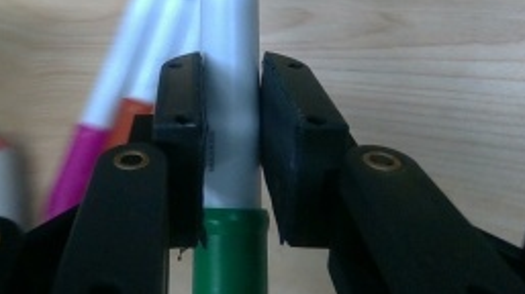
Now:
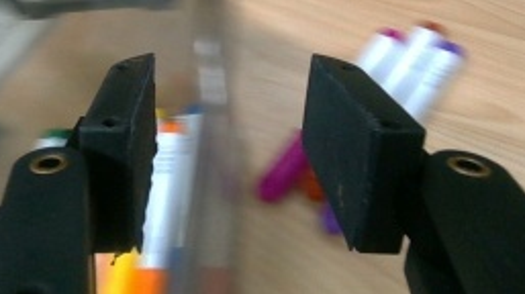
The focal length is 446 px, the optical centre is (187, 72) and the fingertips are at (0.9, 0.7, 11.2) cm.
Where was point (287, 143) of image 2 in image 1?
[70, 144]
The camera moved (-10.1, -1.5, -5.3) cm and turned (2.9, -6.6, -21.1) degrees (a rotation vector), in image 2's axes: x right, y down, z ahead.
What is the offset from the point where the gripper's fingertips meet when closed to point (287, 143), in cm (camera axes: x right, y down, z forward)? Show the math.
Match in image 1: (70, 144)
Lens distortion: small
Without the rotation = (70, 144) rotated by (-2.9, 6.6, 21.1) degrees = (100, 128)
Shift in x = 100 − 287 = -187 px
Pixels from centre = 100 − 187 = -87 px
Depth = (focal length × move right − pixels from centre × move ahead) / shift = (446 × (-10.1) − (-87) × (-5.3)) / (-187) = (-4504.6 − 461.1) / (-187) = -4965.7 / (-187) = 26.6 cm
Right of the camera = (x − centre x) × depth / focal length = (287 − 187) × 26.6 / 446 = 6.0 cm
Down from the camera = (y − centre y) × depth / focal length = (143 − 72) × 26.6 / 446 = 4.2 cm
Offset = (right, down, depth) − fingertips = (6.0, 4.2, 26.6) − (0.9, 0.7, 11.2) = (5.1, 3.5, 15.4) cm
Would the fingertips close on that exact spot? no
